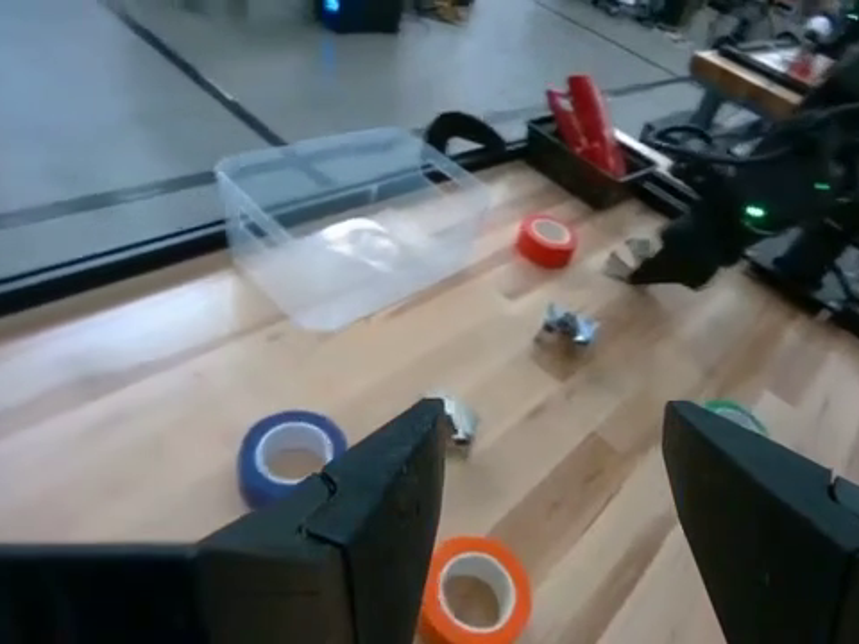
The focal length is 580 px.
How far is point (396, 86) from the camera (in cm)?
318.7
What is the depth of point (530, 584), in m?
0.325
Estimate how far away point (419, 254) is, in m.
0.478
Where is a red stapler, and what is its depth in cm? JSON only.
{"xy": [582, 118], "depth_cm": 74.5}
